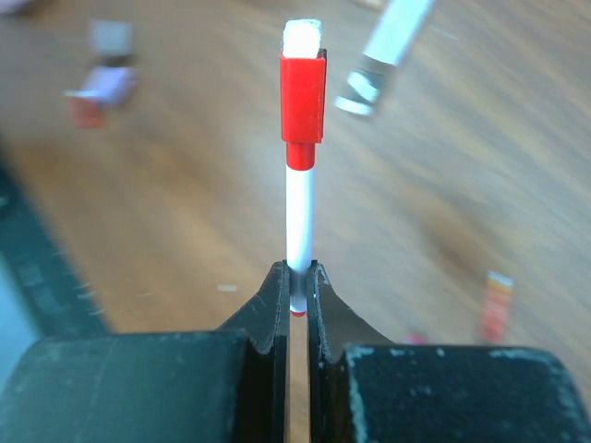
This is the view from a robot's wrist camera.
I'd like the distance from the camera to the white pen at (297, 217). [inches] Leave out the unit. 4.8
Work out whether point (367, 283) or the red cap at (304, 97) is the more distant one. point (367, 283)
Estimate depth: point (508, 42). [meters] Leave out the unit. 0.236
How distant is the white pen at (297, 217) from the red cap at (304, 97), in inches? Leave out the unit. 1.6
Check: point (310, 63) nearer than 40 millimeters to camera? no
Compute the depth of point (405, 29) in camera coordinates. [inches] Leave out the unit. 10.2
